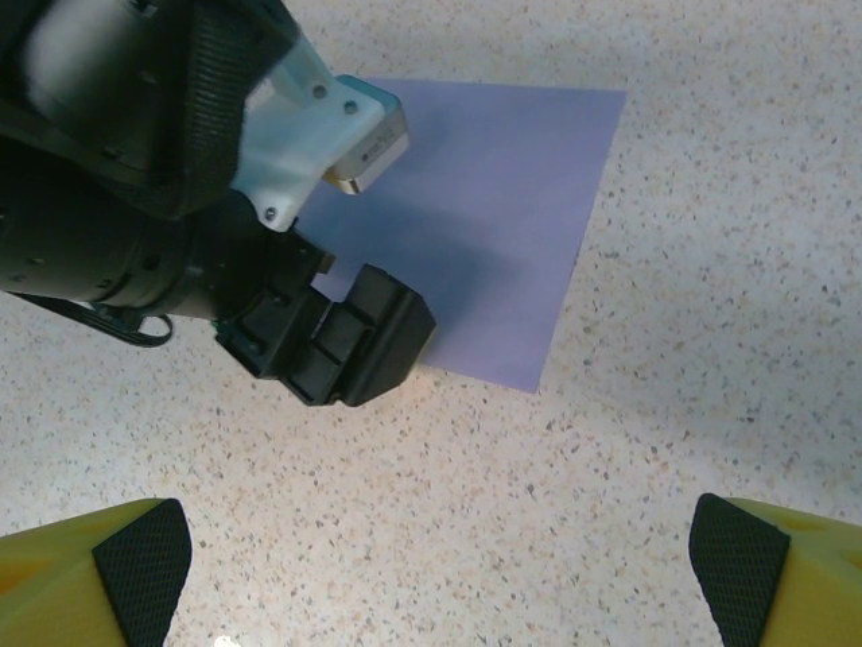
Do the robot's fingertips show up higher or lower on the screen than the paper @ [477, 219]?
Lower.
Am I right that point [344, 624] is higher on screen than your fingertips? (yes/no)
No.
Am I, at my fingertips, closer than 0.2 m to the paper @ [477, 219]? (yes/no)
No.
